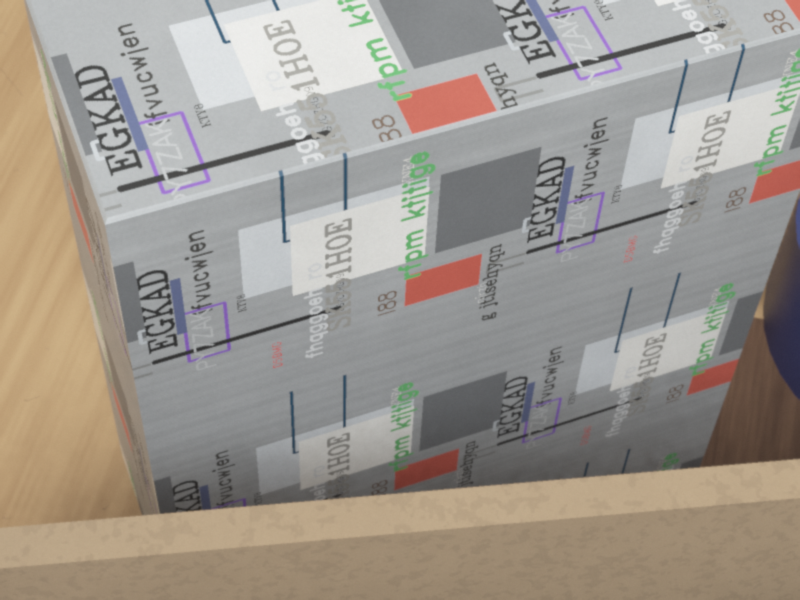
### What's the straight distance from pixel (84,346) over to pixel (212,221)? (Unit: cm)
roughly 21.8 cm

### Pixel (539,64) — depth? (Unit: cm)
roughly 33.8 cm

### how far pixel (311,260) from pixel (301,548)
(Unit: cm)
roughly 6.6 cm

